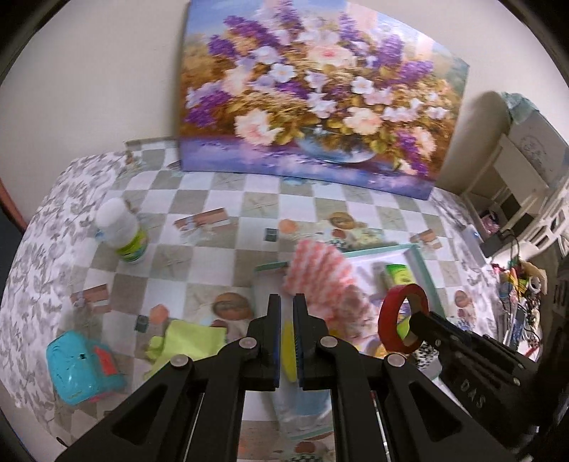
camera-to-pixel (x=137, y=125) distance (cm): 40.7
range to pixel (x=172, y=397) (cm): 4.9
depth reading for pixel (x=379, y=158) (cm): 40.5
sensor-to-pixel (x=152, y=258) distance (cm): 30.1
